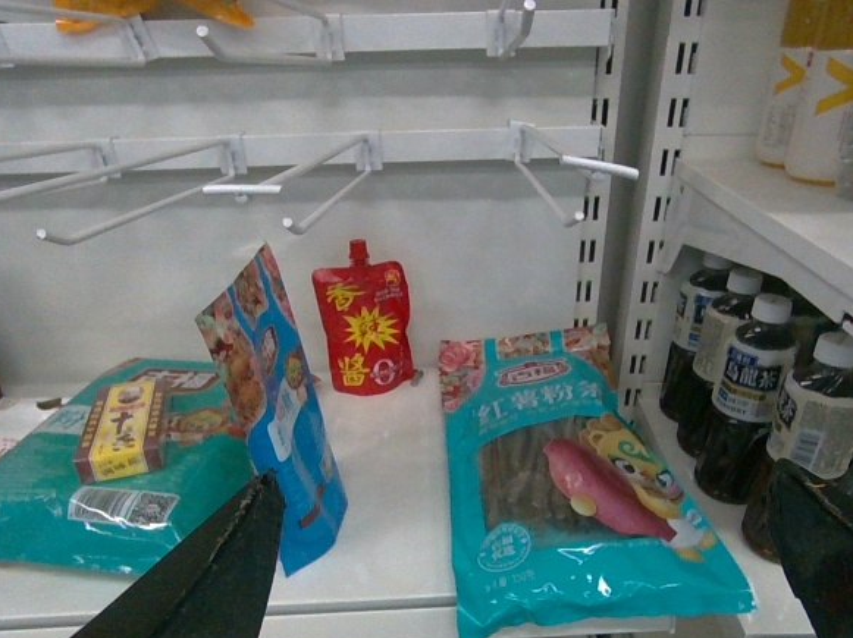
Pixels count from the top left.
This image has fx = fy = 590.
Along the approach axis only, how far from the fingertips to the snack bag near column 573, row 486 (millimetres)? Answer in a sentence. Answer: Projected onto the approach axis, the distance from the fingertips to the snack bag near column 573, row 486 comes to 280 mm.
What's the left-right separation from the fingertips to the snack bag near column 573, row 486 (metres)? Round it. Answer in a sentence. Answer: In the left-right direction, the snack bag near column 573, row 486 is displaced from the claw by 0.08 m to the right.
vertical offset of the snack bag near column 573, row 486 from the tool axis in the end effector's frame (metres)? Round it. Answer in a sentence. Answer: The up/down move of the end effector in its own frame that lines it up with the snack bag near column 573, row 486 is 0.25 m down.
